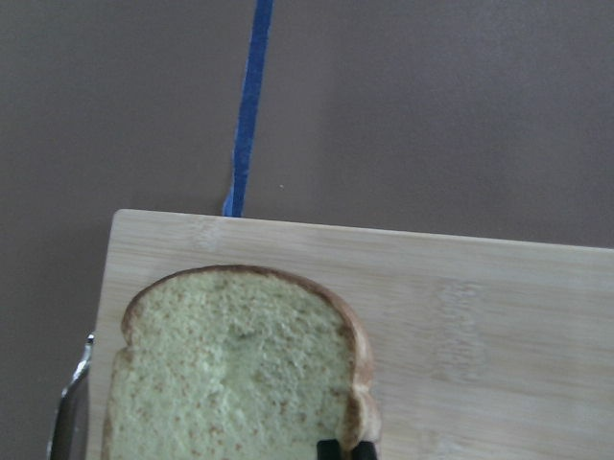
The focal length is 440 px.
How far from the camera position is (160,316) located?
0.552 ft

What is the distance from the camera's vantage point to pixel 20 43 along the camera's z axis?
27.2 cm

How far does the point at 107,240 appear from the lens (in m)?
0.236

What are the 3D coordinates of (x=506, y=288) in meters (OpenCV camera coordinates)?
(0.075, 0.023, 0.168)

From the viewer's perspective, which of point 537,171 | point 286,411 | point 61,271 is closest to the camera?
point 286,411

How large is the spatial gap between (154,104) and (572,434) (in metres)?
0.240

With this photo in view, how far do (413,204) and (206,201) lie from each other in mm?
101

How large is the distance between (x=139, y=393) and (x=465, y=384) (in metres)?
0.122

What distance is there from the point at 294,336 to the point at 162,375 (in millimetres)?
52

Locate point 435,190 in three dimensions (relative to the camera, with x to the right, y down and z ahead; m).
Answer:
(0.056, -0.017, 0.195)

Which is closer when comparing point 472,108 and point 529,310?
point 529,310

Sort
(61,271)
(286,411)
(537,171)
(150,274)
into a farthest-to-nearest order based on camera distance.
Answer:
(61,271)
(150,274)
(537,171)
(286,411)

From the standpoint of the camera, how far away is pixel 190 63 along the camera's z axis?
238mm

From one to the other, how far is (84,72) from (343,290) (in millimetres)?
199

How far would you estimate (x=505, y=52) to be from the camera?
0.641 ft

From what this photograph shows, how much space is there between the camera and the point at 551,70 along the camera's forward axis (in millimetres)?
189

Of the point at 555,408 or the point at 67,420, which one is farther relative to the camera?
the point at 67,420

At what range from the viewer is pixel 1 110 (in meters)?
0.269

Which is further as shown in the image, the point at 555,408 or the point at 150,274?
the point at 150,274

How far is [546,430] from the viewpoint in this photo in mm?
158

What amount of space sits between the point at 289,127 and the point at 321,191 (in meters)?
0.037

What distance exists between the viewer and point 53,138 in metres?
0.255

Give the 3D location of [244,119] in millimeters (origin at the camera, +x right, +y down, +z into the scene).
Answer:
(-32, -55, 225)
